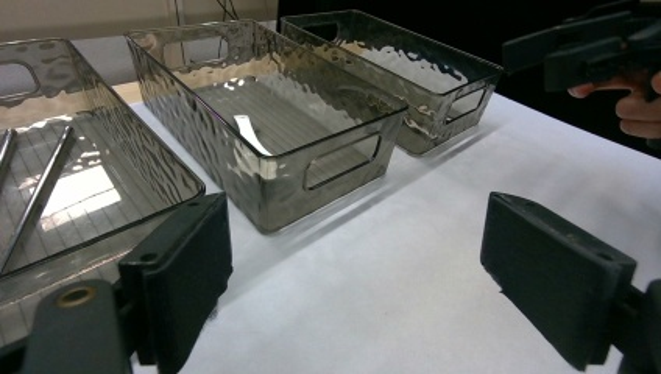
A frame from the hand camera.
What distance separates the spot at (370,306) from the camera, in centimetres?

The depth is 23.1 centimetres.

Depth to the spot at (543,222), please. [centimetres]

Approximately 7.4 centimetres.

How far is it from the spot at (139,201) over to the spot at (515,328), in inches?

About 11.7 inches.

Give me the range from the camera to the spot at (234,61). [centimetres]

Roughly 44.3 centimetres from the viewpoint.

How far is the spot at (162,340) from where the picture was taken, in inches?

The camera is 2.6 inches from the spot at (162,340).

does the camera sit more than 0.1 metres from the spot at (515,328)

Yes.

